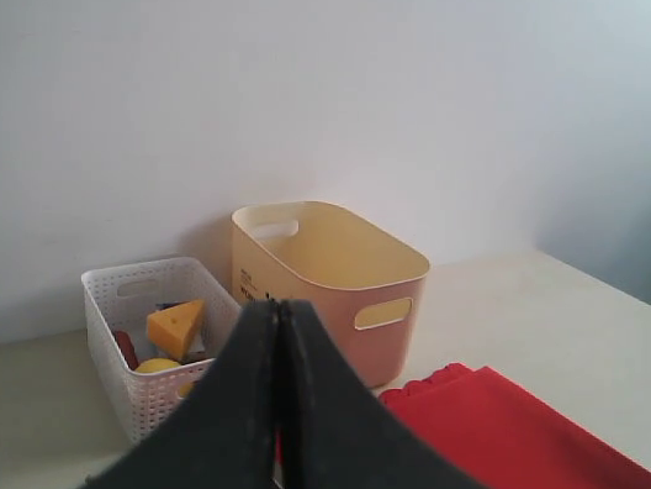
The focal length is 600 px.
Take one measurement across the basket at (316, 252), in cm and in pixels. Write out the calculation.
Physical size ≈ 26.3 cm
Opposite edges: (233, 213), (411, 331)
Apparent size = sqrt((411 - 233)^2 + (331 - 213)^2) = 214 px
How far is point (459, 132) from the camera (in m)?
0.959
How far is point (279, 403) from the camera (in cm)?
10.0
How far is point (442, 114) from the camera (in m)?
0.928
